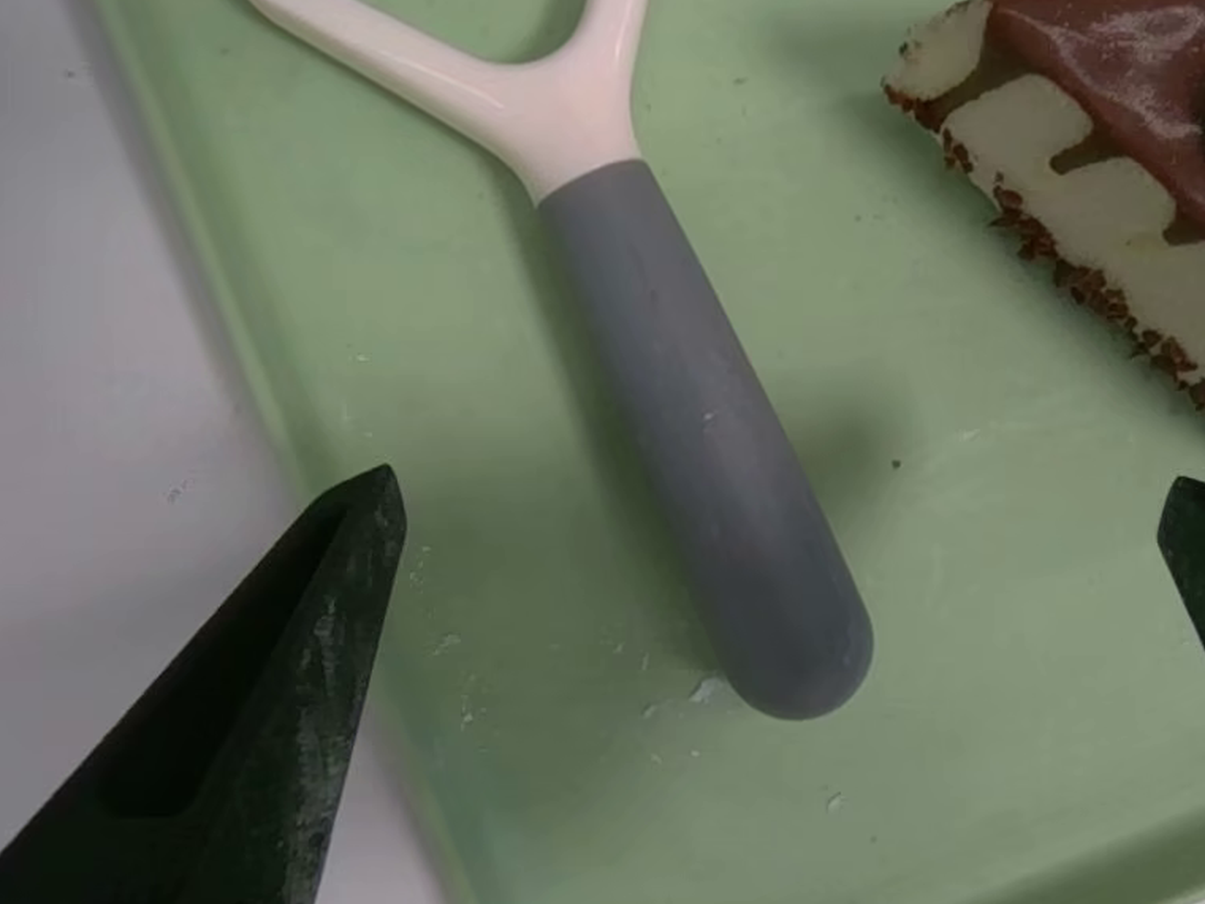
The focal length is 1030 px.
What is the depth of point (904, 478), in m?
0.17
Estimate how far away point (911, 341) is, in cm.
16.6
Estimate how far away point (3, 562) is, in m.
0.15
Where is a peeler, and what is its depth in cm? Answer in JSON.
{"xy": [543, 113], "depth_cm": 14.4}
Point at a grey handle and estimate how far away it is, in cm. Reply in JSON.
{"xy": [760, 556], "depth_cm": 14.7}
